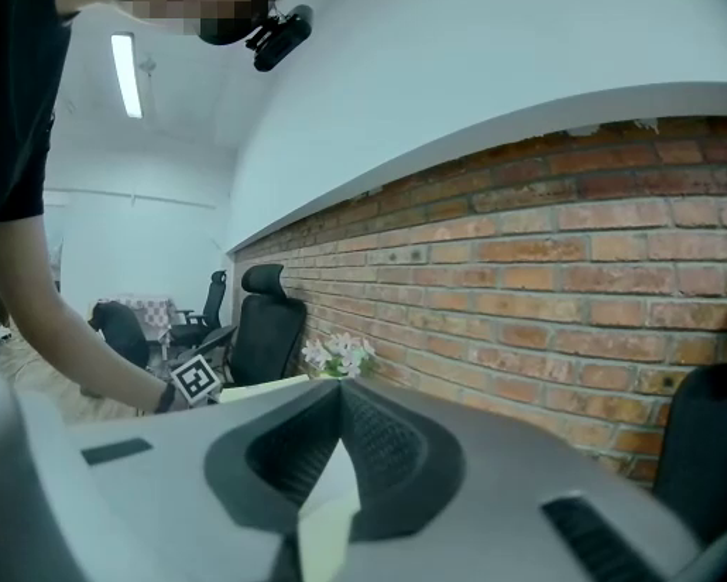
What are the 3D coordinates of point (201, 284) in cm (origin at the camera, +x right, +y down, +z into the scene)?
(-236.3, -5.5, 258.5)

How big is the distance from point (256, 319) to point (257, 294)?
16.4cm

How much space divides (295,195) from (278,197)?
255 millimetres

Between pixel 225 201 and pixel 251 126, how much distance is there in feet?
4.085

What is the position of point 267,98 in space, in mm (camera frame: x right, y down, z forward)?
(-969, -2058, 1600)

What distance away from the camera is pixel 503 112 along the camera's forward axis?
28.1 centimetres

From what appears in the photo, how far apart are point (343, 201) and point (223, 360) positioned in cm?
165.2

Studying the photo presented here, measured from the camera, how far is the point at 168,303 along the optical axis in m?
2.200

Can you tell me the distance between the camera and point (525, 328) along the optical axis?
0.402 m

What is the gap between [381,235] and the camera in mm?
702

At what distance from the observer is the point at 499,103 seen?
0.282 metres

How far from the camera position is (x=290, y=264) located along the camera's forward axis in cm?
125.0

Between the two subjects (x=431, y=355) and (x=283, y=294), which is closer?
(x=431, y=355)

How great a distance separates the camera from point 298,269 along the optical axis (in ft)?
3.785

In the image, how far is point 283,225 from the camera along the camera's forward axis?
1182mm

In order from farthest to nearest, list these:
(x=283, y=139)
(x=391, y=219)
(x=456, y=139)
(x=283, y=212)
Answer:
(x=283, y=139)
(x=283, y=212)
(x=391, y=219)
(x=456, y=139)

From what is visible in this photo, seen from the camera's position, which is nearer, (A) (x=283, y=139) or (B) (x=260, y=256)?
(A) (x=283, y=139)

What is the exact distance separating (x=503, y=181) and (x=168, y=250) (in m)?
3.611

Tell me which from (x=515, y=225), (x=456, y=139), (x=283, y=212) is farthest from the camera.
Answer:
(x=283, y=212)

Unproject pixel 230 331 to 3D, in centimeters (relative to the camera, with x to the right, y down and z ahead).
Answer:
(-107.8, 35.2, 154.0)

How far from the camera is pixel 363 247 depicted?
0.767m

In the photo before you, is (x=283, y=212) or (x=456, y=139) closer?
(x=456, y=139)

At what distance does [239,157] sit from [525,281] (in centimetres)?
374.1
